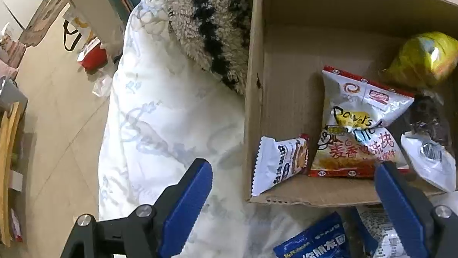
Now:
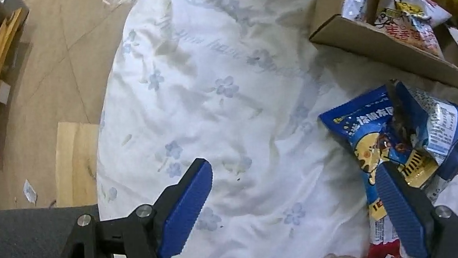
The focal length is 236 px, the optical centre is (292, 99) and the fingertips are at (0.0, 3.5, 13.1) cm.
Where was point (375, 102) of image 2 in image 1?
[325, 232]
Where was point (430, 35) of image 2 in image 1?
[383, 141]
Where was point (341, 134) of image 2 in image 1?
out of view
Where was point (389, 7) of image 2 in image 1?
[330, 123]
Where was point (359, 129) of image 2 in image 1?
out of view
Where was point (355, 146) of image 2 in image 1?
out of view
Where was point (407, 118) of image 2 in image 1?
[363, 238]
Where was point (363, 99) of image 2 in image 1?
[314, 230]
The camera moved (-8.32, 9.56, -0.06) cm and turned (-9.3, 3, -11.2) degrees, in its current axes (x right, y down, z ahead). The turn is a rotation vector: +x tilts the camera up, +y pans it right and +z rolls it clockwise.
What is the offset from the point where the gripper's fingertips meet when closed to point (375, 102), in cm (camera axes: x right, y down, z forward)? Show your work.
Same point in image 1: (325, 232)
Lens distortion: too large to triangulate
Depth by eye ≈ 22.3 cm
Right of the camera ≈ 8.1 cm
Down from the camera ≈ 0.2 cm
Offset = (right, down, depth) - fingertips = (8.1, 0.2, 22.3) - (0.0, 3.5, 13.1) = (8.1, -3.3, 9.2) cm
Is that point where the fingertips would close? no
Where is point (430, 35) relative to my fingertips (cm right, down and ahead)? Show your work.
Same point in image 1: (383, 141)
Lens distortion: too large to triangulate
Depth by eye ≈ 23.0 cm
Right of the camera ≈ 15.8 cm
Down from the camera ≈ -7.3 cm
Offset = (right, down, depth) - fingertips = (15.8, -7.3, 23.0) - (0.0, 3.5, 13.1) = (15.8, -10.8, 9.9) cm
Is that point where the fingertips would close? no
